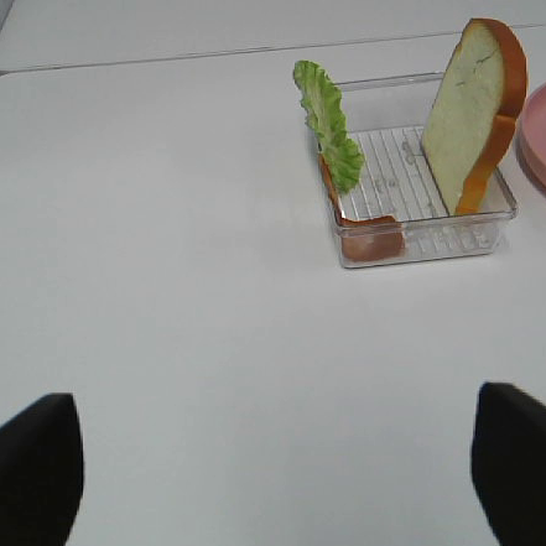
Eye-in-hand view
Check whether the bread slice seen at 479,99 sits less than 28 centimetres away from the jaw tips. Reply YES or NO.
NO

